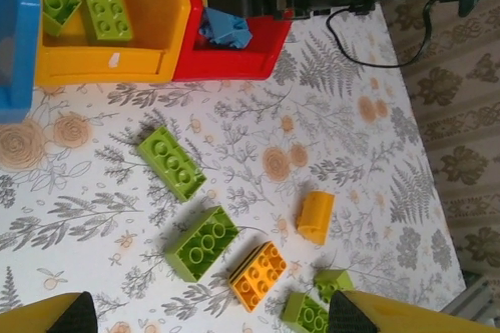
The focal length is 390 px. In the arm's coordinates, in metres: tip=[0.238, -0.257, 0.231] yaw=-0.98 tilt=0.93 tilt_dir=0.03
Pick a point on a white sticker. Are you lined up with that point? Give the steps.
White sticker: at (113, 58)
Going straight down, the gripper lands at: (25, 297)
Gap right in the picture ≈ 0.033 m
Gap up in the picture ≈ 0.172 m
Picture right, in the arm's axes = (cos(yaw), sin(yaw)) = (cos(-0.98), sin(-0.98)) = (0.557, -0.830)
Picture up, in the arm's axes = (-sin(yaw), cos(yaw)) = (0.830, 0.557)
Move = gap right · picture right + gap up · picture up = 0.033 · (0.557, -0.830) + 0.172 · (0.830, 0.557) = (0.161, 0.068) m
Goal = tip + move = (0.238, -0.257) + (0.161, 0.068) = (0.399, -0.189) m
Length of the move = √(0.161² + 0.068²) = 0.175 m
Lined up (within 0.02 m)? 0.175 ≥ 0.02, so no
